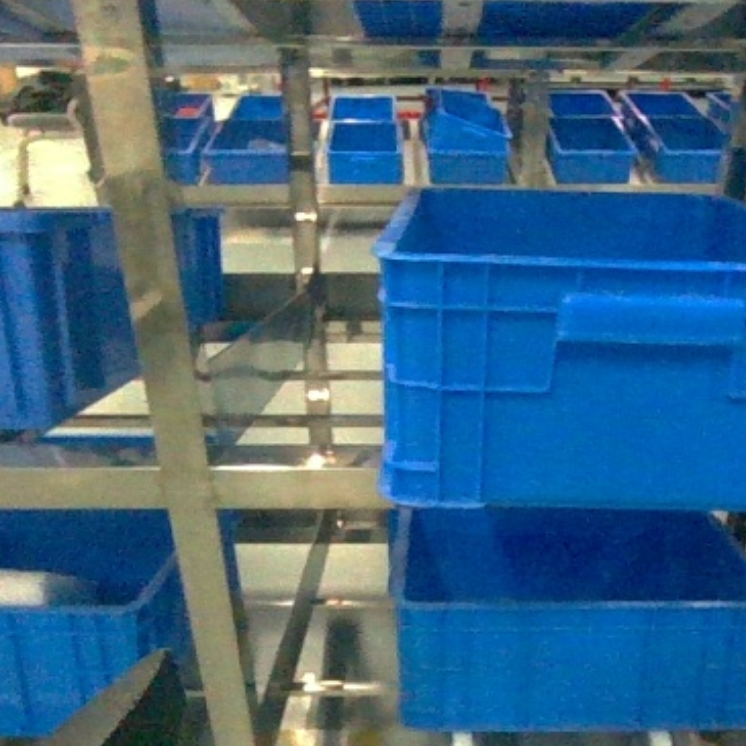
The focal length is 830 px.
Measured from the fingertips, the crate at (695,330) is 0.397 m away.
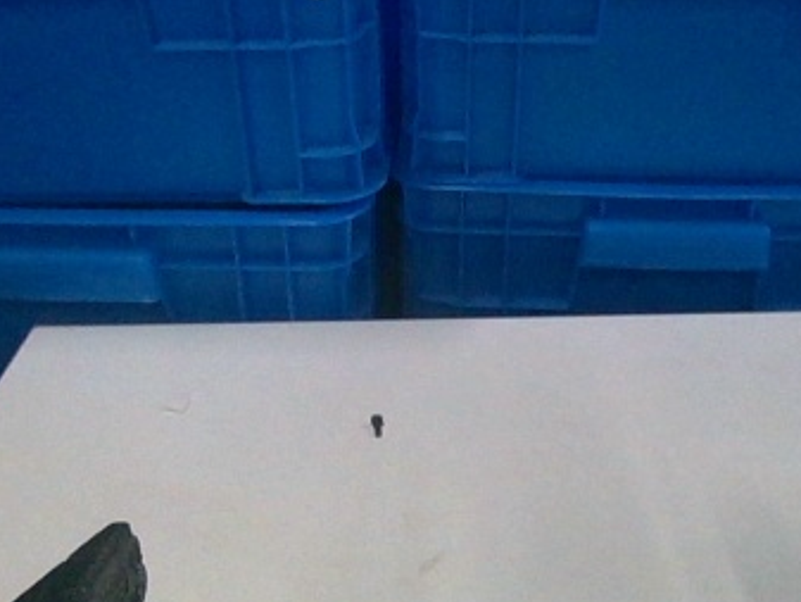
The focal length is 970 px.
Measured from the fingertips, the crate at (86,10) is 0.413 m away.
